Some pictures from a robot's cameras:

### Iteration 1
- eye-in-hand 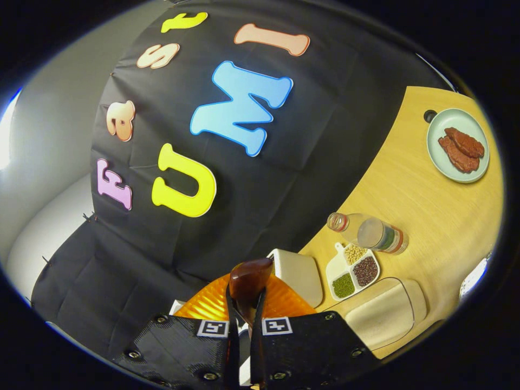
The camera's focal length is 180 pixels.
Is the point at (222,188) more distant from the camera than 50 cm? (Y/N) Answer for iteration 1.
Y

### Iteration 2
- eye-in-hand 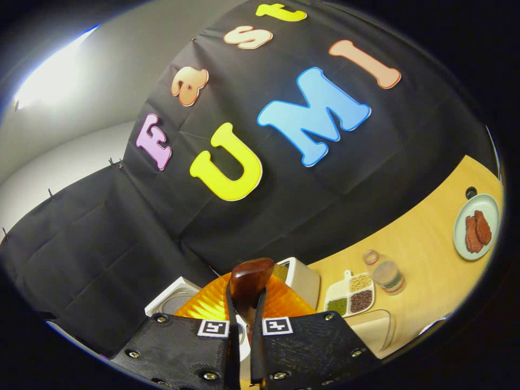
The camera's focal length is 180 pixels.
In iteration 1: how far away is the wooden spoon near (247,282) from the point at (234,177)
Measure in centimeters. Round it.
approx. 61 cm

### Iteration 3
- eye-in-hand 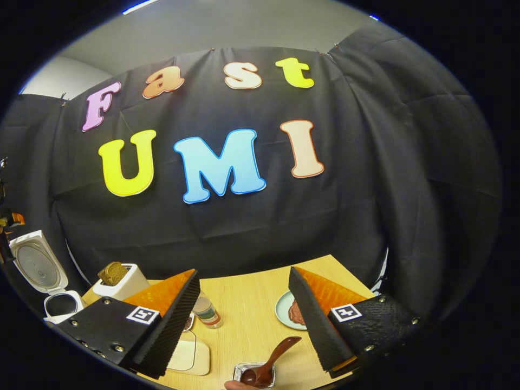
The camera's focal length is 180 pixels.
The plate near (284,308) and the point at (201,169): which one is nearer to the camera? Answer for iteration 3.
the plate near (284,308)

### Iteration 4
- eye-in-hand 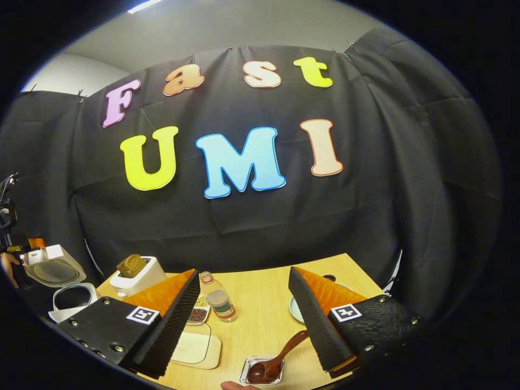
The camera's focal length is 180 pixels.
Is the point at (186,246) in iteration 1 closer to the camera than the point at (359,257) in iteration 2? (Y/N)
N
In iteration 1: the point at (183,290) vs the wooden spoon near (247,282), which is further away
the point at (183,290)
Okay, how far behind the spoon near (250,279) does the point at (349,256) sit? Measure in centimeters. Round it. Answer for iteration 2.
approx. 45 cm
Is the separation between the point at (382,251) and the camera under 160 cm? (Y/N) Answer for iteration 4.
Y
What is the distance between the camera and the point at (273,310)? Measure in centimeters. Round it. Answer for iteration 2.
approx. 8 cm
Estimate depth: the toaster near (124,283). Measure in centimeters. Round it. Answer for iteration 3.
approx. 35 cm
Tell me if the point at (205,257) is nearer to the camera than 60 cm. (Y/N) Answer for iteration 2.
N
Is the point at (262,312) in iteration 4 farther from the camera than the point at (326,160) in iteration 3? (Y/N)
N
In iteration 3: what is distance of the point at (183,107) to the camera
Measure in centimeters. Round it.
approx. 69 cm
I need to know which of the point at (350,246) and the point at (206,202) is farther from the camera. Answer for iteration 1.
the point at (206,202)
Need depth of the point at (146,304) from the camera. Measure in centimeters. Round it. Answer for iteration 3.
approx. 7 cm
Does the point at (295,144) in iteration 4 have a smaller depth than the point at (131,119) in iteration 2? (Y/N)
Y
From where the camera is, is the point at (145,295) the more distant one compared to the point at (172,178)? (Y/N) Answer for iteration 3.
N
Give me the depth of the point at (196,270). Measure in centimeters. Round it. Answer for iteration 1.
approx. 92 cm
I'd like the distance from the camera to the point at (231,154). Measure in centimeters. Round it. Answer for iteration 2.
approx. 74 cm
